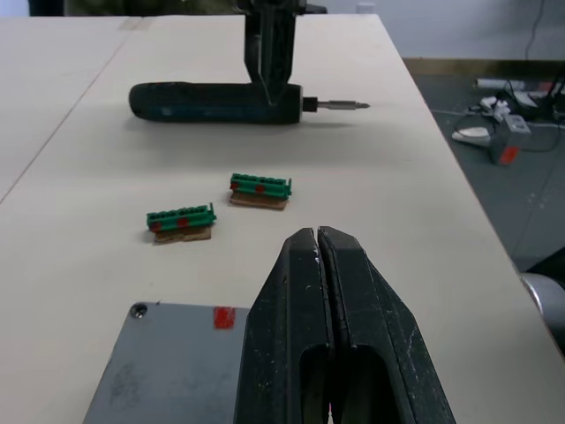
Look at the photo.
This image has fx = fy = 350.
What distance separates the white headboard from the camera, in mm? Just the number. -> not visible
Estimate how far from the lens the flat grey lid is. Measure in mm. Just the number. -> 135
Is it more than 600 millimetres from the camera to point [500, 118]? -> yes
